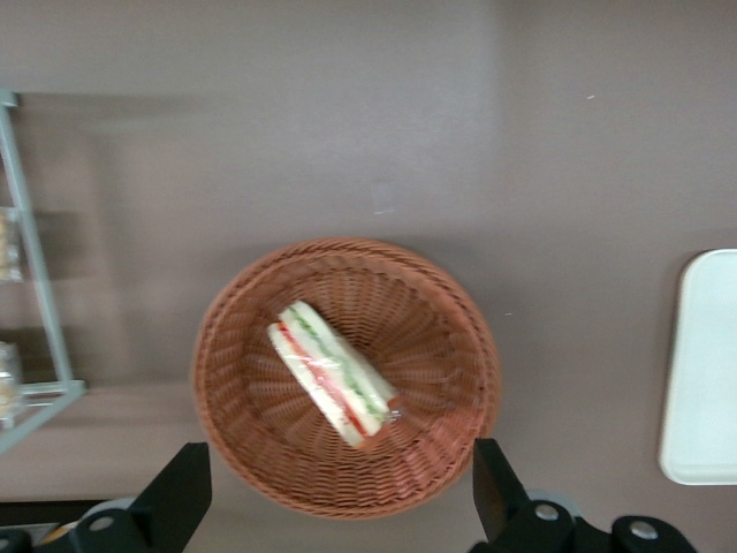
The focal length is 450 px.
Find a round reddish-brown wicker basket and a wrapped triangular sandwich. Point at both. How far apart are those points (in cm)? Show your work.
Round reddish-brown wicker basket: at (242, 426), depth ≈ 47.4 cm
Wrapped triangular sandwich: at (332, 375), depth ≈ 39.1 cm
Offset across the image ≈ 12.6 cm
Depth offset = 47.4 - 39.1 = 8.3 cm
Distance = √(offset across the image² + depth offset²) = √(12.6² + 8.3²) = 15.1 cm
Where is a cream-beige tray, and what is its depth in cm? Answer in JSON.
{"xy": [701, 370], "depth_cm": 47.4}
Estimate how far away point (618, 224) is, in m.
0.448
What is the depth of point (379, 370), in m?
0.477
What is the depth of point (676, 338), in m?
0.467
